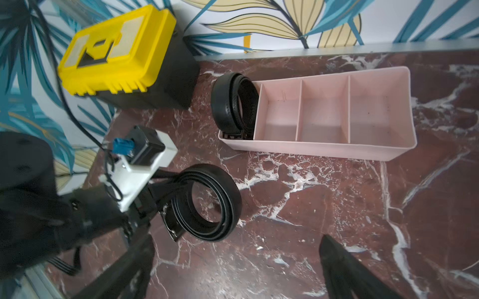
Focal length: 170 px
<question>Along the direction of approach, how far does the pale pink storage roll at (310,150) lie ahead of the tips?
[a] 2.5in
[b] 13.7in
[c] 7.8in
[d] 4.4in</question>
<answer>c</answer>
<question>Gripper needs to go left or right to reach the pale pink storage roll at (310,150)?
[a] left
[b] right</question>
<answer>b</answer>
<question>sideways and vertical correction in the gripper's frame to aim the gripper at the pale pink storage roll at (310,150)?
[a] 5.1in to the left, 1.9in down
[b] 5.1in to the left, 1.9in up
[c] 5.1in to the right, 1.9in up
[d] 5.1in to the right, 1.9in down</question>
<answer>d</answer>
